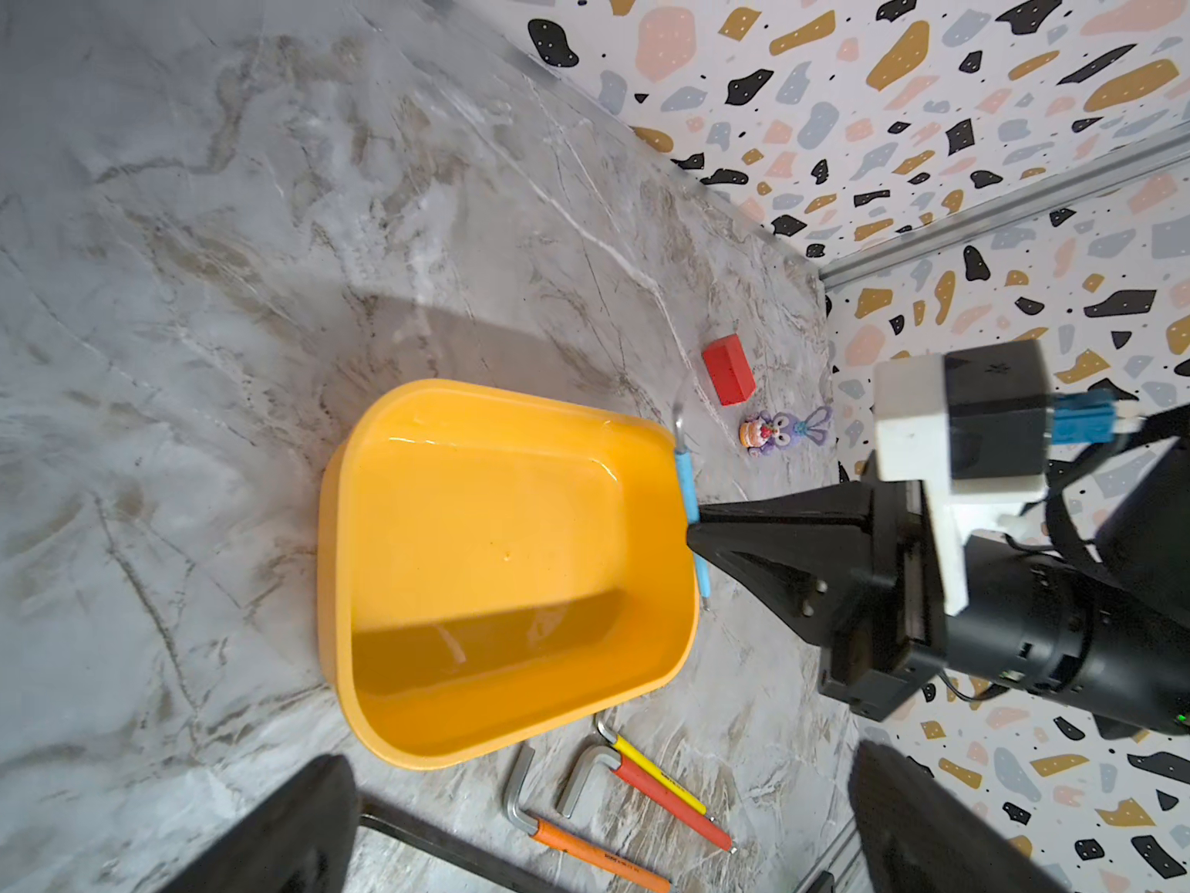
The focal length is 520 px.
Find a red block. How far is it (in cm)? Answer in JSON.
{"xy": [729, 368], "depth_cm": 50.2}
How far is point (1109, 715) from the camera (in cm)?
20.1
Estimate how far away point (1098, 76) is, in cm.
47.5
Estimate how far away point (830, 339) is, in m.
0.816
